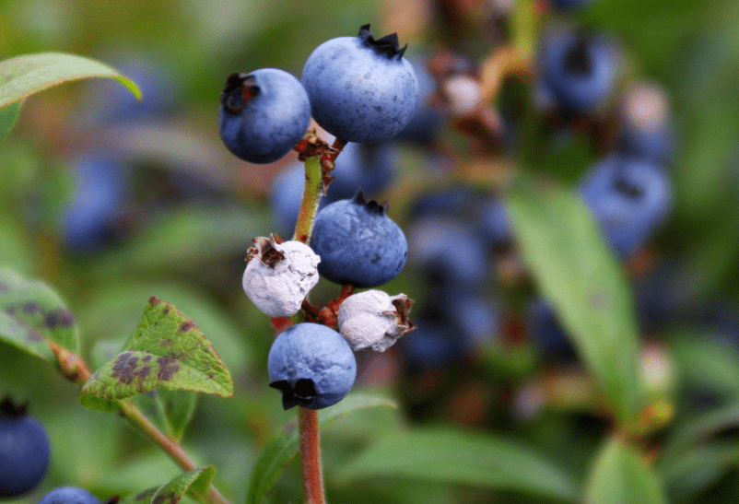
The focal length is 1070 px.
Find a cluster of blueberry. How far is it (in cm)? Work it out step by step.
Location: (341, 227)
Edges: (324, 406), (333, 39)
Size in the image = sqrt((333 - 324)**2 + (406 - 39)**2) = 367 px
True size ~ 3.1 cm
Distance from the camera = focal length * true size / size in the image = 1070 * 3.1 / 367 = 9.0 cm
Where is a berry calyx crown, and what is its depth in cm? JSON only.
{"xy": [382, 43], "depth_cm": 8.9}
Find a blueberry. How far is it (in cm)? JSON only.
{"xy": [361, 87], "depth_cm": 8.8}
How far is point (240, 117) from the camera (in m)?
0.086
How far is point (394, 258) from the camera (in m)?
0.092
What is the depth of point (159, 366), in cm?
9.0
